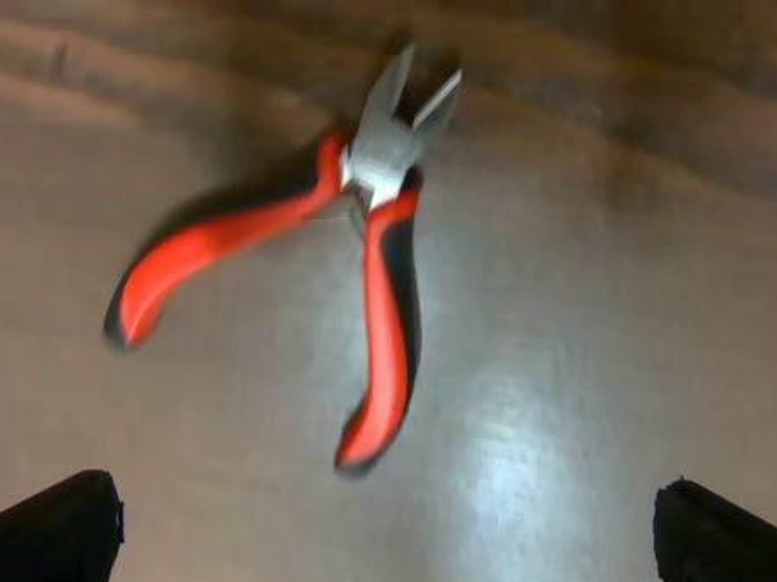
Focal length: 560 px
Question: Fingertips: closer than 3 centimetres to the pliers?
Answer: no

